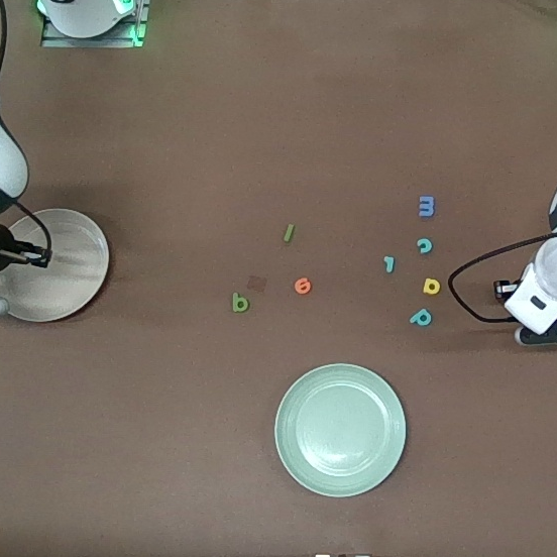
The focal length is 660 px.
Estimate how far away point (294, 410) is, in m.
1.033
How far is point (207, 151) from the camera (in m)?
1.195
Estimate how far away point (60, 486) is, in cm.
100.2
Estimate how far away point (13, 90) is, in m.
1.231
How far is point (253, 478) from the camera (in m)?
1.005
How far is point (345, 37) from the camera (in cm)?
125.7
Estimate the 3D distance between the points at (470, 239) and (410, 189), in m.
0.140
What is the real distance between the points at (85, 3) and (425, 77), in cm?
64.0
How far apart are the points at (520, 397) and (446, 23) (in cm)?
71.5
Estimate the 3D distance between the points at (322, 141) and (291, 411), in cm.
48.6
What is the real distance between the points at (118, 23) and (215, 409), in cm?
78.0
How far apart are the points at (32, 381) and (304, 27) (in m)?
0.796
